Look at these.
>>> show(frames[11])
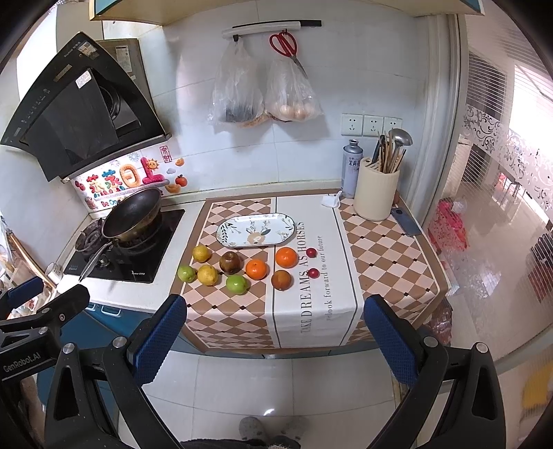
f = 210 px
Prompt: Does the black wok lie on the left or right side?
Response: left

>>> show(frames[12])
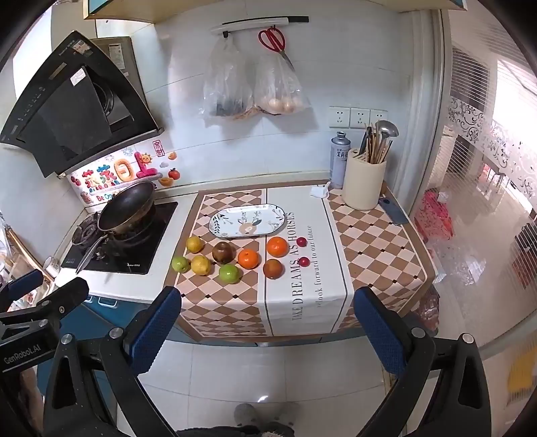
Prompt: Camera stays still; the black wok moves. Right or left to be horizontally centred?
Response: right

